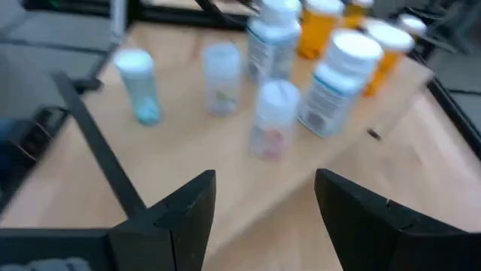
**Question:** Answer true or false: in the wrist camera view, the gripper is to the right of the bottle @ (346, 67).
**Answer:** False.

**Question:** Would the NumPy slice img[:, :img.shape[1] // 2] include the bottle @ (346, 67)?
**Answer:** No.

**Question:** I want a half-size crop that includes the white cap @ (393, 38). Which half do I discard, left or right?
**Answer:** Left.

